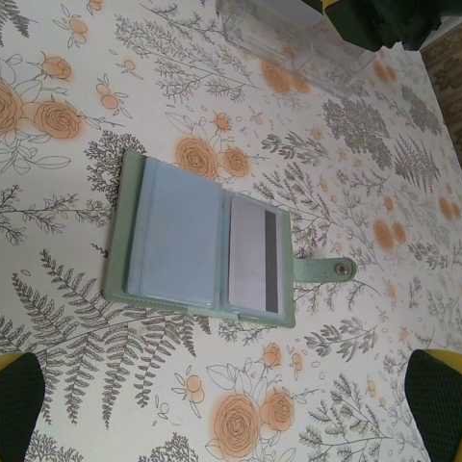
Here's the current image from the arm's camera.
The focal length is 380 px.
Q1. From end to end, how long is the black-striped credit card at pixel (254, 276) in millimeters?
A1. about 87 mm

